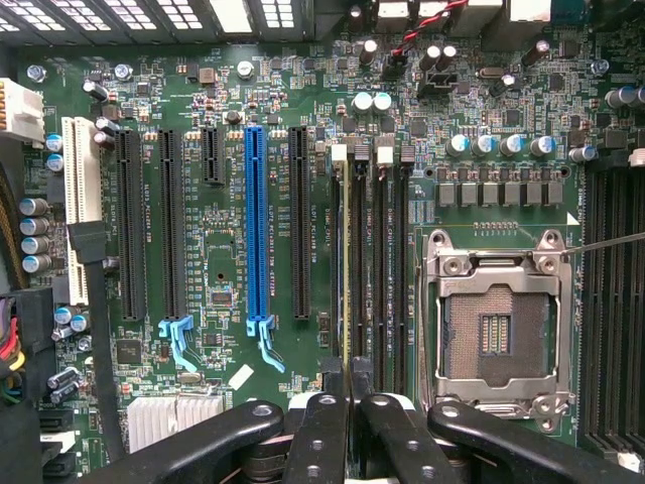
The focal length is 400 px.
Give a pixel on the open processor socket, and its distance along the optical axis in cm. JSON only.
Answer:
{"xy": [497, 322], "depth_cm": 19.6}

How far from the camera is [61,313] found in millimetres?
190

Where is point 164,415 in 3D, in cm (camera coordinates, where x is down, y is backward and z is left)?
(8.3, -19.3, 7.7)

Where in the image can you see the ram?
(345, 252)

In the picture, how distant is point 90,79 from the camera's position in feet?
0.629

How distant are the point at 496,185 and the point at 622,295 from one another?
0.087 m

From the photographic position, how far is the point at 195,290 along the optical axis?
0.650 ft

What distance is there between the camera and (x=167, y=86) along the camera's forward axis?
0.631ft

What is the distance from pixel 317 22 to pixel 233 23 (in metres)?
0.041

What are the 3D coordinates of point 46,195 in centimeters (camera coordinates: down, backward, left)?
(-2.5, -19.1, 13.4)

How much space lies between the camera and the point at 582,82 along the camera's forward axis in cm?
19.3

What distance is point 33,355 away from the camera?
18.2cm

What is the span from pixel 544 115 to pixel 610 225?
6.4 centimetres

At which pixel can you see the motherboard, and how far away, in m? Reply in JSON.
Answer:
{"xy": [221, 232], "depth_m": 0.196}

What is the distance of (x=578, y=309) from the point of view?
0.199m

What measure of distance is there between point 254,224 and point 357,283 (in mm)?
58

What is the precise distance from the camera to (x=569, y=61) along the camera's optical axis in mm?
192
